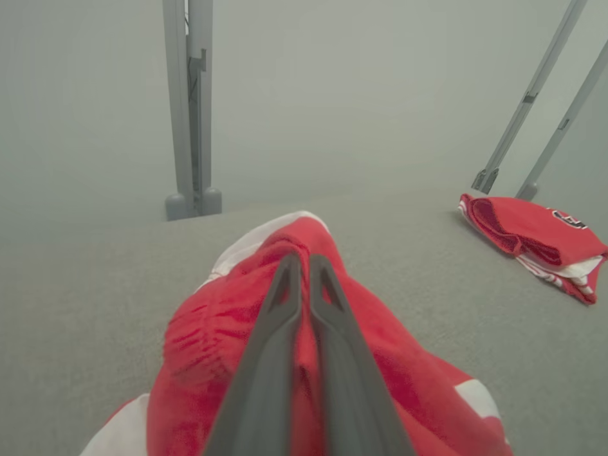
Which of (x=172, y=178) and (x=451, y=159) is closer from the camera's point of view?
(x=172, y=178)

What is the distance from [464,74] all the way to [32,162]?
93.1 cm

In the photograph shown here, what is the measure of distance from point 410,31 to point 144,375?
76.5cm

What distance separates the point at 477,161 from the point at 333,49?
0.68 metres

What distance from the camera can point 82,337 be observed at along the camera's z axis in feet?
0.70

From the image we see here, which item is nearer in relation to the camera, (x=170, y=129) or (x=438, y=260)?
(x=438, y=260)

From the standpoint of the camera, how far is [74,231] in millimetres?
575

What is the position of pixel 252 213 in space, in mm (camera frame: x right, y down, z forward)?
(-64, -18, 400)

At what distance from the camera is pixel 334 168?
0.79 metres

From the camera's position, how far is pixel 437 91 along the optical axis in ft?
2.60

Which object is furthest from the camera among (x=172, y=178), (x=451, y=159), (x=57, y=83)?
(x=451, y=159)

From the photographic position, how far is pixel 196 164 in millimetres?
632

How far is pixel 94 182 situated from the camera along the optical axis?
549 mm

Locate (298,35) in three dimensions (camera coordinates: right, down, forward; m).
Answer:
(-0.008, -0.345, 0.579)

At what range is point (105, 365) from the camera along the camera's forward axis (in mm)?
199

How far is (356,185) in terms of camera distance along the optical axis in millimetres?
854

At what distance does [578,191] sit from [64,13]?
1.28 meters

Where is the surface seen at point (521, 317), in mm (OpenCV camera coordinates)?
(215, 88, 298)

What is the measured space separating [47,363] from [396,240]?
0.34 meters

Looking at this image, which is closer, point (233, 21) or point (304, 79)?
point (233, 21)

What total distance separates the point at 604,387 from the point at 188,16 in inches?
26.86

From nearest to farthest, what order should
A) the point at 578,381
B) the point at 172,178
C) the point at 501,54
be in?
the point at 578,381, the point at 172,178, the point at 501,54

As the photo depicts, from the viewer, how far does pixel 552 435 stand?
0.673 feet
